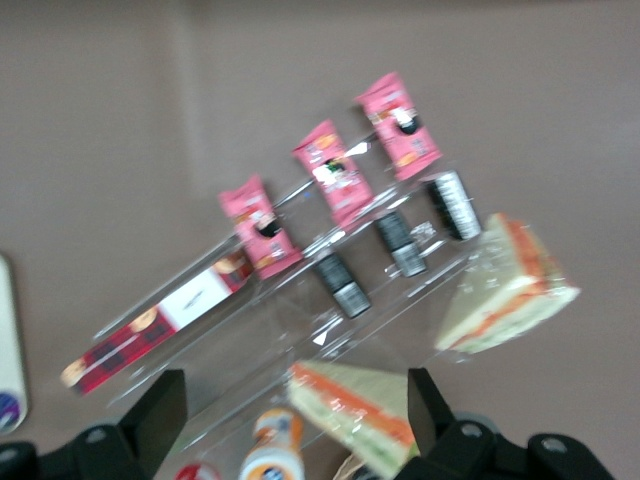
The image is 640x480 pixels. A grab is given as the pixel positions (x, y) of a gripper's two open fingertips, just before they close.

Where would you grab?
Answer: [[375, 251], [416, 230]]

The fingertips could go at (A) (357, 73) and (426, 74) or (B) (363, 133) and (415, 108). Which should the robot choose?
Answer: B

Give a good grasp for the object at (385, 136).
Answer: [[366, 148], [420, 109]]

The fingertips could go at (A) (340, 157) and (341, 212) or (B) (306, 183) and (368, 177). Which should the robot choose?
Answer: B

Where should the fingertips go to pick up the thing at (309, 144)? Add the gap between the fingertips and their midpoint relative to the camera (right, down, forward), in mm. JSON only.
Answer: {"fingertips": [[312, 189], [357, 160]], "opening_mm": 70, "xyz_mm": [14, -85, 501]}

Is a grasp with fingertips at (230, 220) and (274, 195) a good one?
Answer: Yes

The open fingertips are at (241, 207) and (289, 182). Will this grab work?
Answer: No

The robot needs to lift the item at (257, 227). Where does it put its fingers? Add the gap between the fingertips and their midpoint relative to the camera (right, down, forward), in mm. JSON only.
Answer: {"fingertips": [[228, 220], [295, 233]], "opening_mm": 90, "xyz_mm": [-82, -18, 507]}

